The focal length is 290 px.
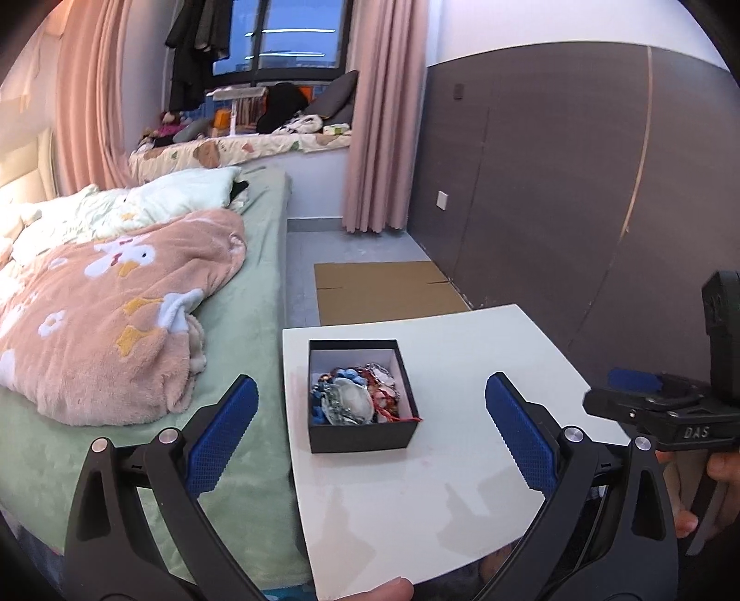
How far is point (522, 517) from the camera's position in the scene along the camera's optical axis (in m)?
0.199

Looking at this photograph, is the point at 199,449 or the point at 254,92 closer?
the point at 199,449

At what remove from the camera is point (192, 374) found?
31.3cm

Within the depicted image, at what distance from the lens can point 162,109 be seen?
62.43 inches

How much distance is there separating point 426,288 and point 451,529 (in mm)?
1261

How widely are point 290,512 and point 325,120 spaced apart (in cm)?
201.9

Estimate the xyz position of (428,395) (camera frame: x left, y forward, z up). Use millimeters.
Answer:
(-74, 345, -127)

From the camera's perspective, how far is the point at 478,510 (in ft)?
0.706

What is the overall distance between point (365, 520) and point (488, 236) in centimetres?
115.3

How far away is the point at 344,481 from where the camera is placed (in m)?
0.241

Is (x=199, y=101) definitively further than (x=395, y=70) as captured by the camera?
Yes

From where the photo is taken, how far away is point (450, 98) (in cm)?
122.5

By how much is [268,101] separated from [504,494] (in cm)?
224.8

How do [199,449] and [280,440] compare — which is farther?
[280,440]

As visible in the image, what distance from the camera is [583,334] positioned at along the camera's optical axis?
2.222ft

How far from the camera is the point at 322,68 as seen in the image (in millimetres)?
1968

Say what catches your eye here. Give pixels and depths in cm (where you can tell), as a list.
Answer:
- white table (462, 485): 24.2 cm
- pink blanket (115, 305)
- small black open box (365, 434): 24.9 cm
- dark panelled wall (578, 185): 64.5 cm
- bed (240, 323): 42.4 cm

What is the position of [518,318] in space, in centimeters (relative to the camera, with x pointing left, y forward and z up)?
(-28.4, 49.4, -4.1)
